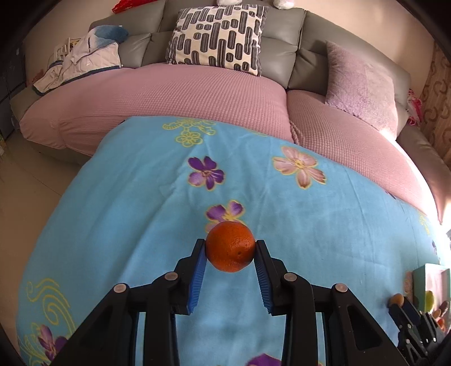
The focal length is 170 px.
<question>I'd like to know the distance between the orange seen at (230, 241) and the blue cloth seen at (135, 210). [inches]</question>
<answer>4.2 in or so.</answer>
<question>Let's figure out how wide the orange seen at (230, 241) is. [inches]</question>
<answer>I'd put it at 1.2 in.</answer>
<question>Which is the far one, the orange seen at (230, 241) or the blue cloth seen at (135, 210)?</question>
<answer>I think the blue cloth.</answer>
